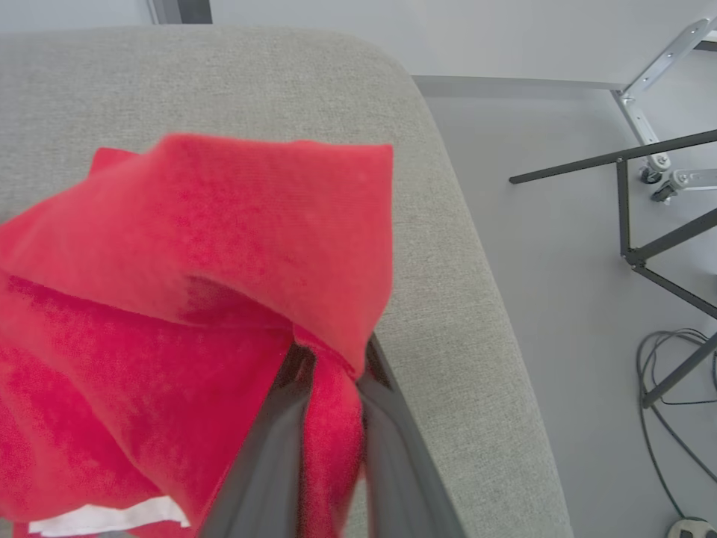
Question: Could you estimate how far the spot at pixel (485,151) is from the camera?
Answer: approx. 87.7 centimeters

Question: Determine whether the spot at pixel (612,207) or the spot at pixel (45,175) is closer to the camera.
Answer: the spot at pixel (45,175)

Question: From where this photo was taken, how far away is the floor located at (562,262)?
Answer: approx. 85.0 centimeters

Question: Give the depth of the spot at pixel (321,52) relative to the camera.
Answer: approx. 32.5 centimeters

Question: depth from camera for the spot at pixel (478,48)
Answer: approx. 73.0 centimeters

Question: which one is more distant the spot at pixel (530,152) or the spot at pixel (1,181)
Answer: the spot at pixel (530,152)

